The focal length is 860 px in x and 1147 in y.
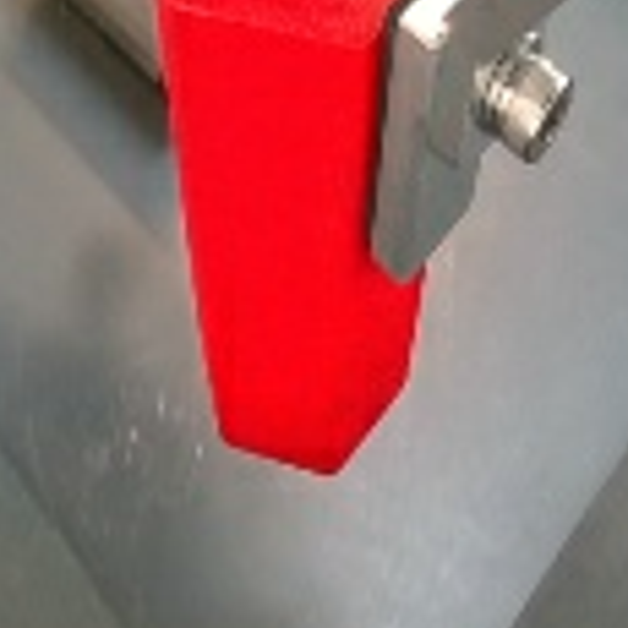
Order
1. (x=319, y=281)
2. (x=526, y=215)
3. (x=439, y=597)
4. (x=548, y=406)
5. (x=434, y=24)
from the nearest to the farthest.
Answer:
(x=434, y=24), (x=319, y=281), (x=439, y=597), (x=548, y=406), (x=526, y=215)

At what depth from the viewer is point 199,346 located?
1.088 feet

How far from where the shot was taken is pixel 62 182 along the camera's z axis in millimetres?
366

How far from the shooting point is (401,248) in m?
0.127

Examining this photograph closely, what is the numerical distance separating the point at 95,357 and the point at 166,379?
0.029 m

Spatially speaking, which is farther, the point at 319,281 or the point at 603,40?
the point at 603,40

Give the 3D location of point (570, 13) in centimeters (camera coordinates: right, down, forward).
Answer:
(12.6, -11.1, 42.3)

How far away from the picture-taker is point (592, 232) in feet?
1.190

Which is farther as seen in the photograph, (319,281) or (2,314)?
(2,314)

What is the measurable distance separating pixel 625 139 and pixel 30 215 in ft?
0.865

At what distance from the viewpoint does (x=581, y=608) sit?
0.267 m

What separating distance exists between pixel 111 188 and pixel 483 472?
17.8cm

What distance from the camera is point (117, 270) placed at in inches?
13.61

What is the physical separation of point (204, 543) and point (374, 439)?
68 millimetres

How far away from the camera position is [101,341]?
1.084ft

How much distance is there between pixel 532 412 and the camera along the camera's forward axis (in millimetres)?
324

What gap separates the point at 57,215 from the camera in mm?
357

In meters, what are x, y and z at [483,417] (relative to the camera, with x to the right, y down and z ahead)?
(0.063, 0.029, 0.322)

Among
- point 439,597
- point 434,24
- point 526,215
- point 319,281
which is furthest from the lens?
point 526,215

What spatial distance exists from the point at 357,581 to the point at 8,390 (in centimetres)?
14.2

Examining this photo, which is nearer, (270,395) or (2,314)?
(270,395)

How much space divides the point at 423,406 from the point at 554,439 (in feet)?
0.158

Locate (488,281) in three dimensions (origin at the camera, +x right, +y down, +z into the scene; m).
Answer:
(0.070, -0.010, 0.350)
